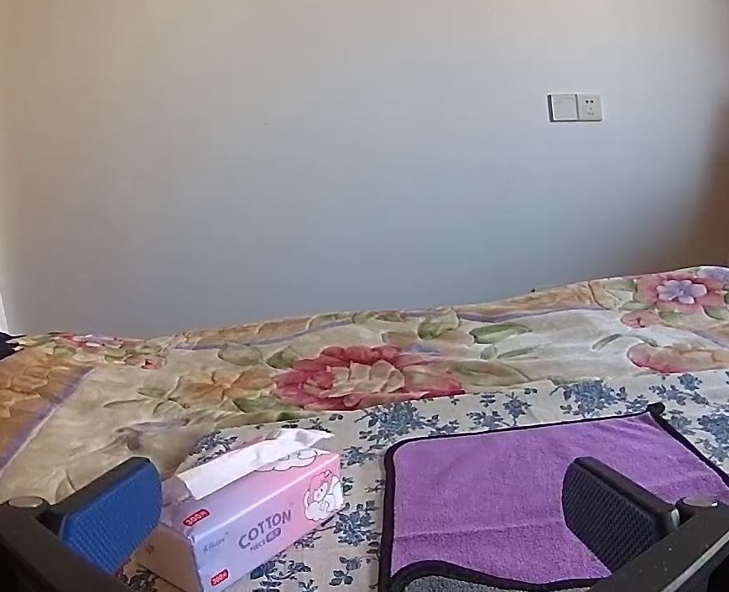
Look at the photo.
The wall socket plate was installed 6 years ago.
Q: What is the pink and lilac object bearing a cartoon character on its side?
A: It is a package of cotton tissues.
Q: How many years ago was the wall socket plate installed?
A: The wall socket plate was installed 6 years ago.
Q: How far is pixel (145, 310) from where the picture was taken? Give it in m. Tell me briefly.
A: Estimated at 1.93 m.
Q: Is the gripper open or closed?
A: Open
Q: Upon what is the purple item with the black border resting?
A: A blue-flowered cloth
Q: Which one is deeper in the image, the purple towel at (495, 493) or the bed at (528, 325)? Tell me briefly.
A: The bed is further away.
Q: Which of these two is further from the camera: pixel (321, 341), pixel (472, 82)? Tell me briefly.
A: I think pixel (472, 82).
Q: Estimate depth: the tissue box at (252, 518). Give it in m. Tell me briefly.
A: I'd estimate 0.42 m.
